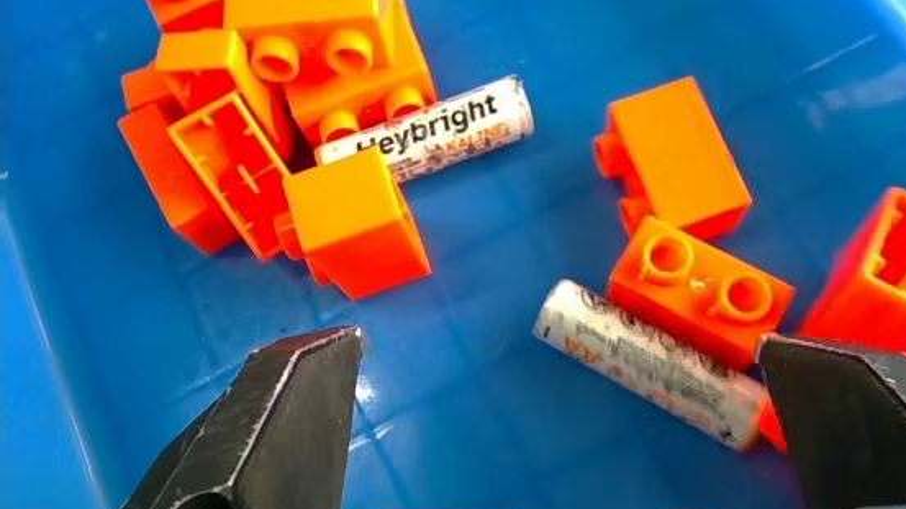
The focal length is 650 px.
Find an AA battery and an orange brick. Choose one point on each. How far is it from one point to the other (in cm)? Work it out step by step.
AA battery: at (690, 385), depth ≈ 12.0 cm
Orange brick: at (354, 226), depth ≈ 11.4 cm
Gap in the image plane ≈ 6.7 cm
Depth gap = 12.0 - 11.4 = 0.6 cm
Distance = √(gap in the image plane² + depth gap²) = √(6.7² + 0.6²) = 6.7 cm
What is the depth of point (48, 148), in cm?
15.3
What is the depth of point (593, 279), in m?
0.138
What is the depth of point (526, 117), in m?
0.138
